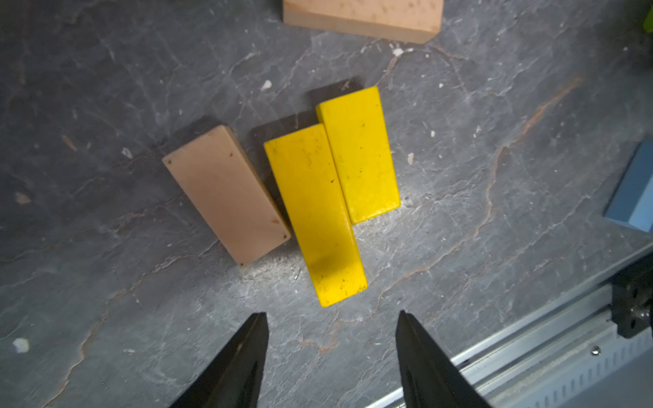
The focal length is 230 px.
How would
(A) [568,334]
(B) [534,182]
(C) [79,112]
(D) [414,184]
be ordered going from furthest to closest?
1. (A) [568,334]
2. (B) [534,182]
3. (D) [414,184]
4. (C) [79,112]

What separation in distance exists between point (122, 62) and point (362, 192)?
0.117 m

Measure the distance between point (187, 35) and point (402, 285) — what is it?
17.2cm

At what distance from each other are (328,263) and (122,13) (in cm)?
13.5

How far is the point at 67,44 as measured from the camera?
90 mm

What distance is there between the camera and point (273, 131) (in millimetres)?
114

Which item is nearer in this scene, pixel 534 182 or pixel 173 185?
pixel 173 185

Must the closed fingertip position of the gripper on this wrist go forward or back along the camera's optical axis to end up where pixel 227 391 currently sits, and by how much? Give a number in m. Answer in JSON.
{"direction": "back", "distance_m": 0.033}

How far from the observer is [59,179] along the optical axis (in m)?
0.099

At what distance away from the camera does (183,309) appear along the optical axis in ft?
0.406

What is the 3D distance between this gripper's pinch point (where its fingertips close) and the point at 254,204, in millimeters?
60

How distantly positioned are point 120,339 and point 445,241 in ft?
0.640

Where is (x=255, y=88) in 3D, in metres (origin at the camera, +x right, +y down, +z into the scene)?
(-0.035, -0.049, 0.108)

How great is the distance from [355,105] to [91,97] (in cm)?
11.2

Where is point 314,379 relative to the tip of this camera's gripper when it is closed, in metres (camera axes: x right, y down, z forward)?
(-0.010, 0.064, 0.059)

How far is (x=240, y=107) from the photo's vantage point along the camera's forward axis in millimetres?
108

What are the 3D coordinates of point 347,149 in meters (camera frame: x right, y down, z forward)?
(0.009, -0.022, 0.109)

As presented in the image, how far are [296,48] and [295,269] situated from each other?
0.109 metres

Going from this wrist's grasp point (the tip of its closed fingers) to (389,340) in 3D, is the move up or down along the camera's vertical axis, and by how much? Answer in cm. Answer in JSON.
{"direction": "down", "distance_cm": 4.4}

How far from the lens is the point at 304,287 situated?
0.137 m

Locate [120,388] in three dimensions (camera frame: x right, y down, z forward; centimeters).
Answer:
(-11.5, 9.9, 12.6)

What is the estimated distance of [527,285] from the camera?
182mm

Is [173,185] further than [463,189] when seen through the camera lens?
No

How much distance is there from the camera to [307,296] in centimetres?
13.9

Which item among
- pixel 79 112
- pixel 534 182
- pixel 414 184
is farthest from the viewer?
pixel 534 182

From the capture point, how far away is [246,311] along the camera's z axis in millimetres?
132
